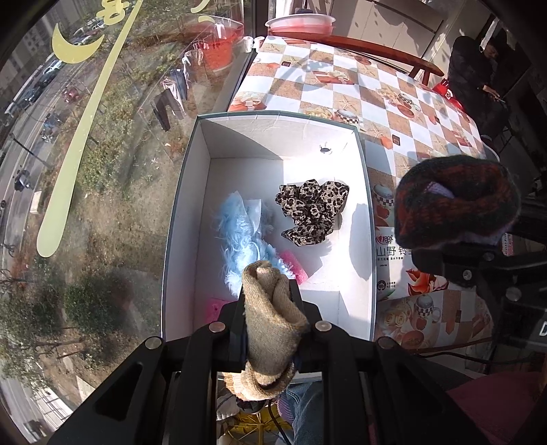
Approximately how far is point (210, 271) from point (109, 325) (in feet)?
4.030

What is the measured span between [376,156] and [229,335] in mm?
379

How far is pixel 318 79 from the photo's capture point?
0.374 m

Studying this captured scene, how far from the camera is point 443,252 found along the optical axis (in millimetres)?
78

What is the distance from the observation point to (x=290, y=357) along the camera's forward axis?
0.232 feet

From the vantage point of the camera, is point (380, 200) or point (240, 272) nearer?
point (240, 272)

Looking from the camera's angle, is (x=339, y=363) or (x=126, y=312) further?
(x=126, y=312)

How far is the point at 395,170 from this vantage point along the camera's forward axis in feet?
1.073

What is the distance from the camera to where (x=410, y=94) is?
1.277 ft

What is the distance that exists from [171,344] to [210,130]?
0.843 ft

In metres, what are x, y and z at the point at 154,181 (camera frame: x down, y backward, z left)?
(-0.319, -1.125, 0.700)

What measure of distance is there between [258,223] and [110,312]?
1.282 metres

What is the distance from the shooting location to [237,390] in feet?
0.254

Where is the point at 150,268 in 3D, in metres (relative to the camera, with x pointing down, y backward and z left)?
(0.191, -1.023, 0.651)

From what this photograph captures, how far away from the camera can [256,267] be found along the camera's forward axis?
0.109m

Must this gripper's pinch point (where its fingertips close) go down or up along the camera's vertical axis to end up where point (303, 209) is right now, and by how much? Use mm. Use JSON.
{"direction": "up", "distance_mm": 64}

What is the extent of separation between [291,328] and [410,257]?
230 millimetres

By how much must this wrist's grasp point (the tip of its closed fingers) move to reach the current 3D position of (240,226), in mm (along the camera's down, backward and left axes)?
(-43, -110, 31)

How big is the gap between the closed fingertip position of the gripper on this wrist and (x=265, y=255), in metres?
0.103

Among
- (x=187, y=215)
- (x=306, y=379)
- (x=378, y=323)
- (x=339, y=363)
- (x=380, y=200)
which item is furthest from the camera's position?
(x=380, y=200)

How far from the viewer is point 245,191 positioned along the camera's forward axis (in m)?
0.301

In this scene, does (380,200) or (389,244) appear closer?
(389,244)

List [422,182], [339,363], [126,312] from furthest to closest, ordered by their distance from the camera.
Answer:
1. [126,312]
2. [422,182]
3. [339,363]

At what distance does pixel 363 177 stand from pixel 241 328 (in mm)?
208

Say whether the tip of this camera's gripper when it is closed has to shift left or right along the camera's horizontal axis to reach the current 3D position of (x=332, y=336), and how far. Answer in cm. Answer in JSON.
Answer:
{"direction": "right", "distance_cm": 2.6}

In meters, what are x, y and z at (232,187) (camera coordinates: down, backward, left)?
(-0.068, -0.302, 0.053)

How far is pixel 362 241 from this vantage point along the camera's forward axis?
8.50 inches
